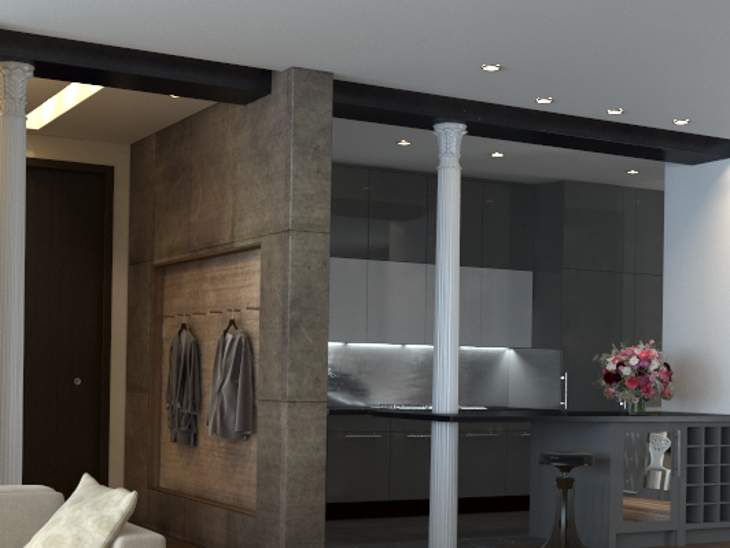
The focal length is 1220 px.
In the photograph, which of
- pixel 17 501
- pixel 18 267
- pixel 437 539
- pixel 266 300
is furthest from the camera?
pixel 437 539

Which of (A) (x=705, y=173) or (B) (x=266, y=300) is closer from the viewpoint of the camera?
(B) (x=266, y=300)

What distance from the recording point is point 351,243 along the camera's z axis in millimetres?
10480

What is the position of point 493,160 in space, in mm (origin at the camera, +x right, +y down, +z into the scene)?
(1067, -942, 10246)

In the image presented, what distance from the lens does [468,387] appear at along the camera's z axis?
1143 cm

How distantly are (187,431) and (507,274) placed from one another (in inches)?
154

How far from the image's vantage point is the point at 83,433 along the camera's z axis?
375 inches

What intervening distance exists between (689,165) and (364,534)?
12.8 feet

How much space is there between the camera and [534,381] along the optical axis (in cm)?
1133

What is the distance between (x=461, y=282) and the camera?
1102 centimetres

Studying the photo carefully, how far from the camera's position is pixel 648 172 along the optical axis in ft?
35.2

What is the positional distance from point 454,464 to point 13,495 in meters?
3.95

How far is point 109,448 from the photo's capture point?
953 cm

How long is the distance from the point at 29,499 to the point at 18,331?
215 cm

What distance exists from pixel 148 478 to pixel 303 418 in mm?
2455

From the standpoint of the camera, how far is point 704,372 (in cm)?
949

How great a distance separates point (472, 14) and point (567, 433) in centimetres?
368

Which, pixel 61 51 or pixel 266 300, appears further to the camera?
pixel 266 300

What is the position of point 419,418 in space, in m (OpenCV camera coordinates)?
(0.36, 0.95, 8.01)

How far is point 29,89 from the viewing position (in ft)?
26.2

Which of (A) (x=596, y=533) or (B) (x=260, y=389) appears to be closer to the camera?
(B) (x=260, y=389)

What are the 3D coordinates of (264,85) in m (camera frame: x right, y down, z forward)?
(-0.61, -1.14, 7.50)

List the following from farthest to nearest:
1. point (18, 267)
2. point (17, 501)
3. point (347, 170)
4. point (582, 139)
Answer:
1. point (347, 170)
2. point (582, 139)
3. point (18, 267)
4. point (17, 501)
